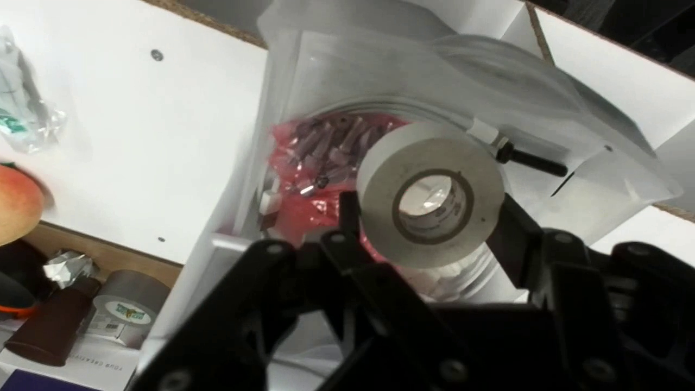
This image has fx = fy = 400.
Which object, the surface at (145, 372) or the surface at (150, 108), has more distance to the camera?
surface at (150, 108)

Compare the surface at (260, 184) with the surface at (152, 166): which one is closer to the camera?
surface at (260, 184)

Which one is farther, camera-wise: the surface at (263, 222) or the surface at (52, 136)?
surface at (52, 136)

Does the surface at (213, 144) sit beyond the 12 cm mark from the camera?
Yep

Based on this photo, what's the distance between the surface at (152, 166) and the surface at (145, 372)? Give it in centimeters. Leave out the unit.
29.7

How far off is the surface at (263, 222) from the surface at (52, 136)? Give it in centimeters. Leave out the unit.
23.0

